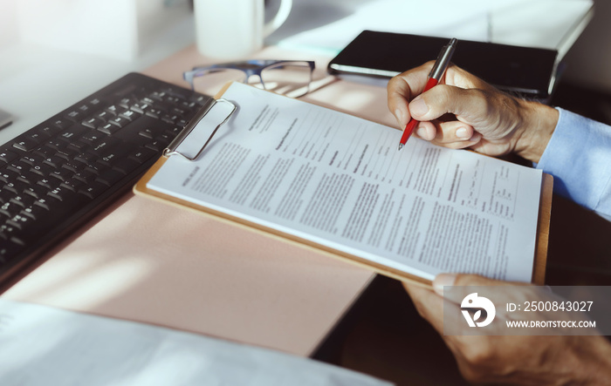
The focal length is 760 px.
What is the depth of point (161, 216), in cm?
55.2
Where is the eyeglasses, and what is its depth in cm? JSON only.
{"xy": [258, 68], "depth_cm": 70.1}
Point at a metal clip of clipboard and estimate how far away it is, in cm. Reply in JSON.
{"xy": [203, 128], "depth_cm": 59.1}
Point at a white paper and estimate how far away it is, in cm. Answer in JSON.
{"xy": [364, 188], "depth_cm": 56.1}
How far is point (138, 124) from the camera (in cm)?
60.6
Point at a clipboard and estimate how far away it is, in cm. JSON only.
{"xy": [301, 240], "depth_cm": 52.3}
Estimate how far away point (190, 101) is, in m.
0.64
